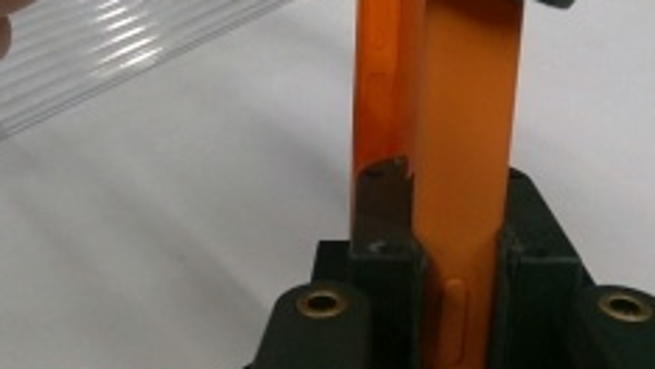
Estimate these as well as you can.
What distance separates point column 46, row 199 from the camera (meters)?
About 0.234 m.
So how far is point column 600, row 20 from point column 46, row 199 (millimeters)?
About 273 mm.
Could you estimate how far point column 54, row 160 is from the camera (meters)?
About 0.248 m.
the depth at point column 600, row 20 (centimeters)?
About 30.5 cm.
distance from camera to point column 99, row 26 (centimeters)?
About 30.9 cm.
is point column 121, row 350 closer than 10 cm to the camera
No.
